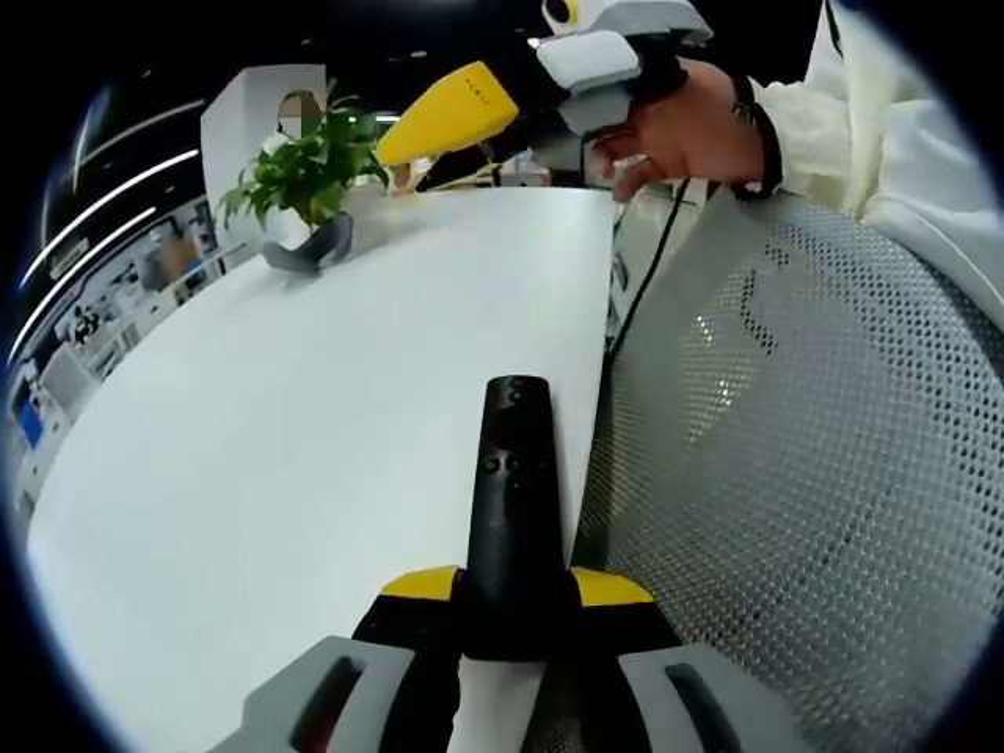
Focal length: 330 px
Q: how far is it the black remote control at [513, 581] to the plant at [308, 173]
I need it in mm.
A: 645mm
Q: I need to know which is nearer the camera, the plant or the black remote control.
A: The black remote control
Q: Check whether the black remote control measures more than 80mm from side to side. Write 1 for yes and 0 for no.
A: 0
